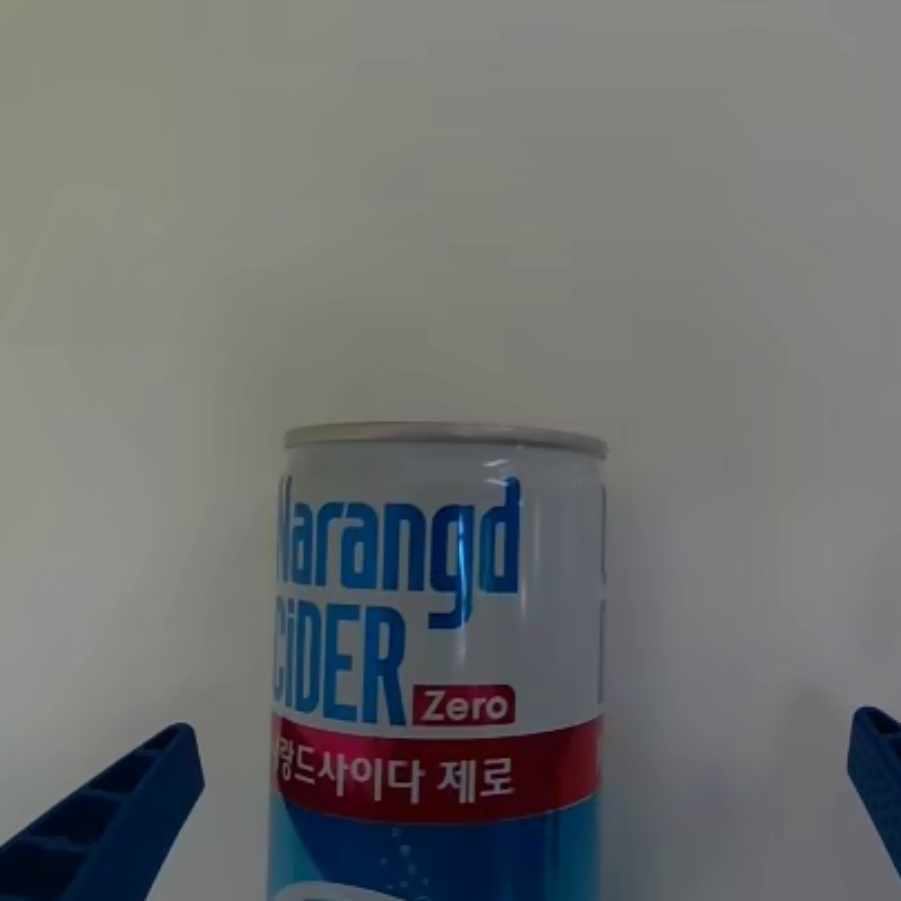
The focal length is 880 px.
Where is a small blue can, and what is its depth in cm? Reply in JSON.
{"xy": [424, 844], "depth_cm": 11.7}
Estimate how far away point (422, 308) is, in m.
0.173
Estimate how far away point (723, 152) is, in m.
0.164
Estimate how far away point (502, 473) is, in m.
0.120
